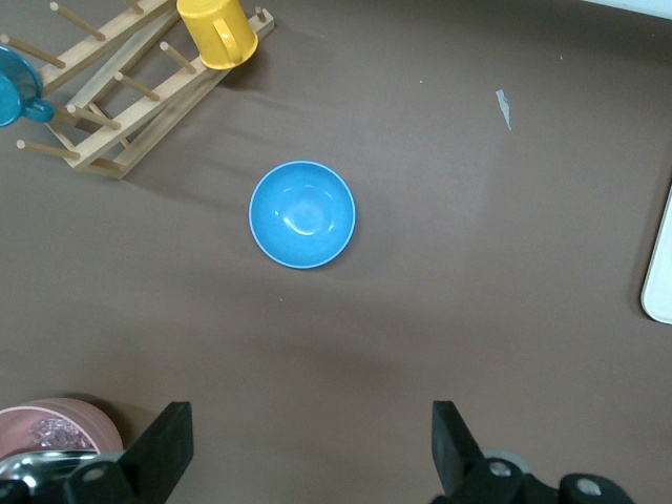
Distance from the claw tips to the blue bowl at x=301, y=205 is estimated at 16.0 in.
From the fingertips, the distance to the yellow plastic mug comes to 16.8 in.
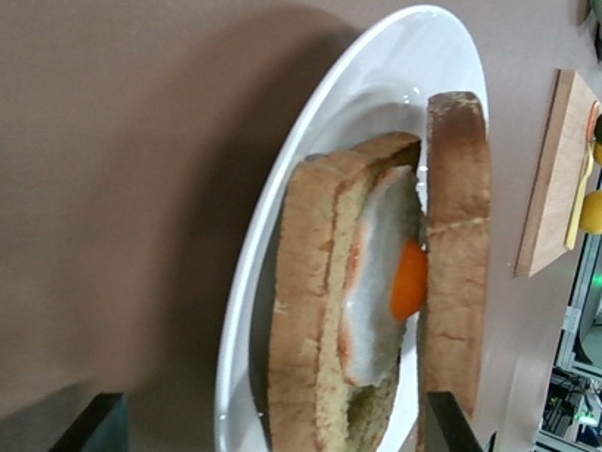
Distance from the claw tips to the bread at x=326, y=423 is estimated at 1.1 in.
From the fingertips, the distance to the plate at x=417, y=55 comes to 5.8 in.
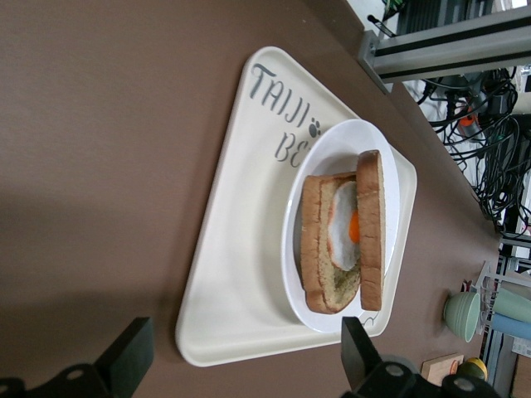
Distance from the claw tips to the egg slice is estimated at 6.8 in.
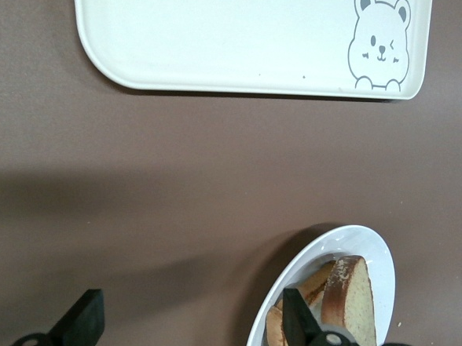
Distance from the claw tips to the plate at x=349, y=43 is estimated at 10.9 in.
